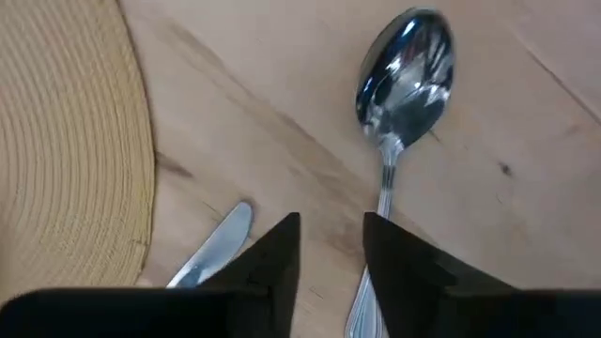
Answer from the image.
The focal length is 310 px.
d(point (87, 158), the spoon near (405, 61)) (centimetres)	17
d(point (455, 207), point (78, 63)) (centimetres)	20
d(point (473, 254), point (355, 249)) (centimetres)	6
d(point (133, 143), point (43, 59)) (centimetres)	6
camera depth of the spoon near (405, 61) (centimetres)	12
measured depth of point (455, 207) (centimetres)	15
